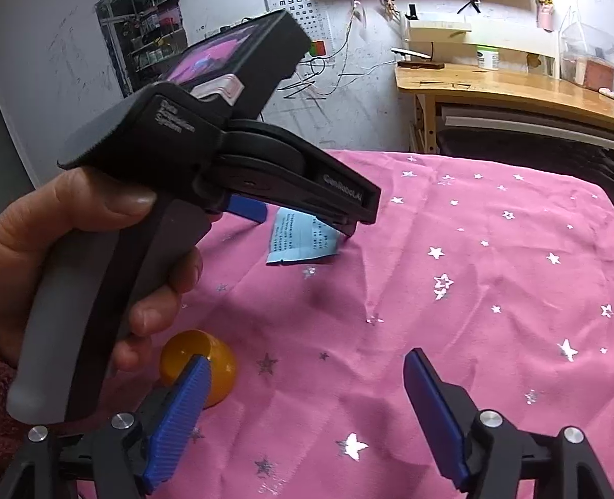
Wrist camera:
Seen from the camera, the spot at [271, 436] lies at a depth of 5 inches.
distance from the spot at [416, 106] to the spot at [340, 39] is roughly 18 inches
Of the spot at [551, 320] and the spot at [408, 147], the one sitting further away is the spot at [408, 147].
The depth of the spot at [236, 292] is 8 inches.
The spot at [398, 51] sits 41 inches from the camera.
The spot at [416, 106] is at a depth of 49 inches.
